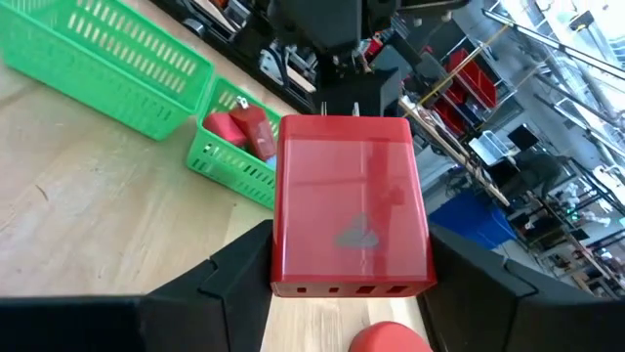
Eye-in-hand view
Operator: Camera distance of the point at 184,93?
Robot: Approximately 361 millimeters.
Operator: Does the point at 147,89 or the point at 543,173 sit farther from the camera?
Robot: The point at 543,173.
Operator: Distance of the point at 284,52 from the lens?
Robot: Approximately 585 millimeters.
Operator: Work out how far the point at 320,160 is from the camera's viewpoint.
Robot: Approximately 100 millimeters.
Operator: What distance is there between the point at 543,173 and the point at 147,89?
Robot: Approximately 5443 millimeters.
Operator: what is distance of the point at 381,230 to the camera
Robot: Approximately 91 millimeters.
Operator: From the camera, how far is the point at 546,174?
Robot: Approximately 4480 millimeters.
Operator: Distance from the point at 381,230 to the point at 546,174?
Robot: Approximately 5498 millimeters.
